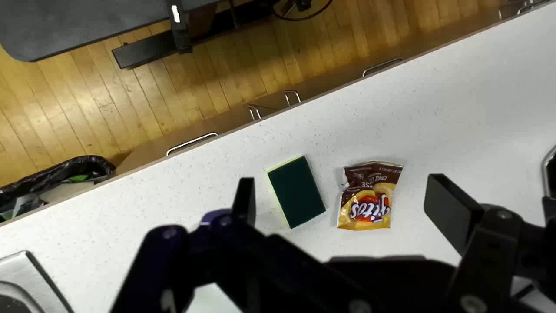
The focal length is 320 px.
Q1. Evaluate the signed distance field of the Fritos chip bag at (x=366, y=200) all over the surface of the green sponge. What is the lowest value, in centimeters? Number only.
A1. 2.6

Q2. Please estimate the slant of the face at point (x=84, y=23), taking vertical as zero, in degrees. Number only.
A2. 85

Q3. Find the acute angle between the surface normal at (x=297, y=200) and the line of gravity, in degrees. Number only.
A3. 0

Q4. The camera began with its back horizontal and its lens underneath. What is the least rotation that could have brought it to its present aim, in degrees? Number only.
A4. 19

